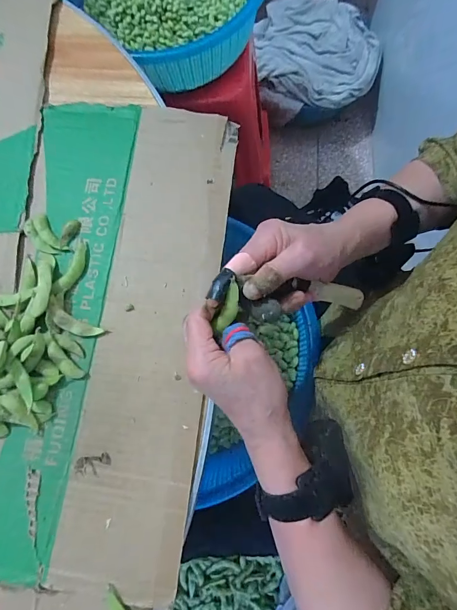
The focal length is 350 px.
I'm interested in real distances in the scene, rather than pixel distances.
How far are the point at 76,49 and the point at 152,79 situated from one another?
0.242 metres

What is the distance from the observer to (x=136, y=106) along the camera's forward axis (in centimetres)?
41.6

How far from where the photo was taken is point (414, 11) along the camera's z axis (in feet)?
3.380

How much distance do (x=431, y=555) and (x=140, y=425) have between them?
0.241 m

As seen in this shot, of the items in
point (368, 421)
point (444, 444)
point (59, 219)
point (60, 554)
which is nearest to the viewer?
point (444, 444)

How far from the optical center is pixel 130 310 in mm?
363

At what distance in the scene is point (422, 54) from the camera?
43.77 inches

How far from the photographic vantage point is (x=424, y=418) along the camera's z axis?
21.7cm

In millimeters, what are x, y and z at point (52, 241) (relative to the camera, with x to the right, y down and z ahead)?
(-190, -69, 382)

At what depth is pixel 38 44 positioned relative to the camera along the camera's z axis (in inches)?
18.17

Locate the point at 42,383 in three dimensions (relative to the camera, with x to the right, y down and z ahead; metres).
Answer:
(-0.178, 0.075, 0.338)

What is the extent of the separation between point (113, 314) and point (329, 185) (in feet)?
3.253

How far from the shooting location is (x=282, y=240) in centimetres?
31.2

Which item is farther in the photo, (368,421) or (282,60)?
(282,60)

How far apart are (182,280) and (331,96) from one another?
3.273ft

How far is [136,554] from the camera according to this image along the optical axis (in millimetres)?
308

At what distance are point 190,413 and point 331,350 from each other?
0.541ft

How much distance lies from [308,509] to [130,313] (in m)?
0.236

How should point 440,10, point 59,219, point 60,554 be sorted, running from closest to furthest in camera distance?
point 60,554
point 59,219
point 440,10

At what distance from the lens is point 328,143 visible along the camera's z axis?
119.4 centimetres

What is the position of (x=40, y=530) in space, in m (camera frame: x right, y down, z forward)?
(-0.171, 0.204, 0.320)

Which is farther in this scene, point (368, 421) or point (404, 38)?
point (404, 38)

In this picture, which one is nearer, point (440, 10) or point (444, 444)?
point (444, 444)
